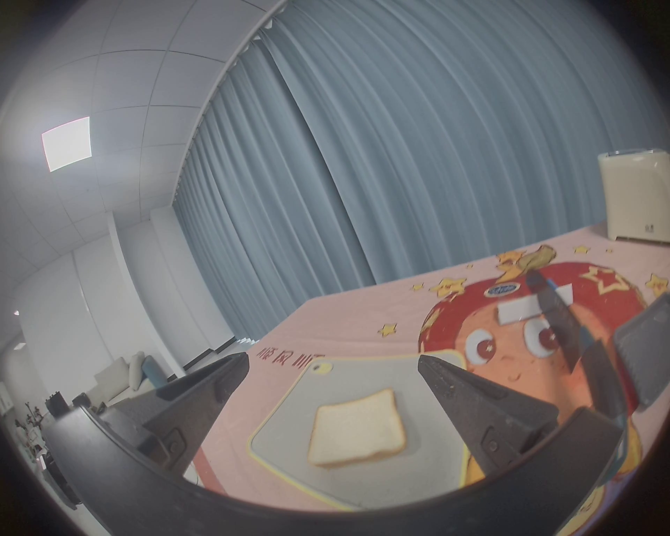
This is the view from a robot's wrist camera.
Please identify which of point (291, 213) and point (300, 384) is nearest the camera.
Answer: point (300, 384)
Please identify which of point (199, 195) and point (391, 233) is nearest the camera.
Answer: point (391, 233)
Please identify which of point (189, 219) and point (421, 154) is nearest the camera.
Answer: point (421, 154)
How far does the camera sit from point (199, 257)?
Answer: about 250cm
